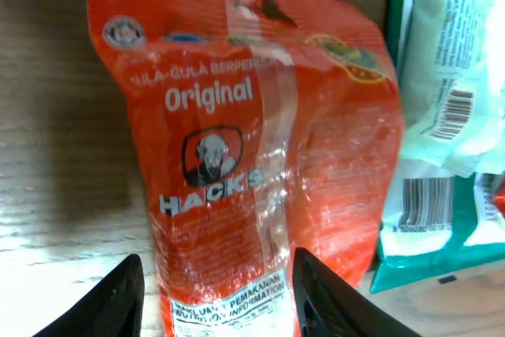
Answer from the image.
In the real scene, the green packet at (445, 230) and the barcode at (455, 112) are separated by 78 millimeters, point to point.
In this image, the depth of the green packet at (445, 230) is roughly 175 millimeters.
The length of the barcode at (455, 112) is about 22 millimeters.
